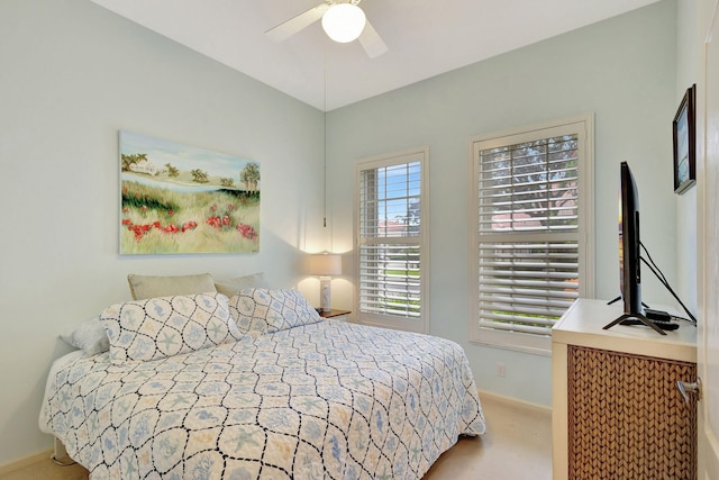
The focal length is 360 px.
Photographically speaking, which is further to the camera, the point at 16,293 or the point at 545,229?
the point at 545,229

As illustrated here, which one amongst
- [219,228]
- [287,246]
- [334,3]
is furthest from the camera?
[287,246]

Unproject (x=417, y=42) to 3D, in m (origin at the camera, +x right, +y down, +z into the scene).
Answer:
(0.46, -1.57, 2.82)

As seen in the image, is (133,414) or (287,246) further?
(287,246)

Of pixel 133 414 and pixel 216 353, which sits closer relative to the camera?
pixel 133 414

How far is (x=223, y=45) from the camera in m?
2.89

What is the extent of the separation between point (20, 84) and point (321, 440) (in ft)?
8.60

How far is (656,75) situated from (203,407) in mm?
3270

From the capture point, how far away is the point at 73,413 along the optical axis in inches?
68.9

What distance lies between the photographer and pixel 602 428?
1301 mm

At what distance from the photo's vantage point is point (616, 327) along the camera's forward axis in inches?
55.3

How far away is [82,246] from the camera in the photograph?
2.34 meters

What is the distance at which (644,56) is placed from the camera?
95.1 inches

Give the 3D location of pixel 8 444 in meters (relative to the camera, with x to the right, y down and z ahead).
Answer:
(-2.03, 1.19, 2.06)

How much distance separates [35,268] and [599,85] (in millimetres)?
3945

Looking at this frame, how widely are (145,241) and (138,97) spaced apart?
106 centimetres

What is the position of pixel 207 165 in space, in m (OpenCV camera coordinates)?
(-1.30, -0.63, 3.03)

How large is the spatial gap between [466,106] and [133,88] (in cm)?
269

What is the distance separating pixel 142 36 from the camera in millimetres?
2643

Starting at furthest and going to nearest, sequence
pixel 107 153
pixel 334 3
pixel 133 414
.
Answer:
pixel 107 153
pixel 334 3
pixel 133 414

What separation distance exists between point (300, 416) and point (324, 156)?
335 cm

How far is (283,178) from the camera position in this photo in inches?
147

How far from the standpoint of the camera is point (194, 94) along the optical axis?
2.98 metres
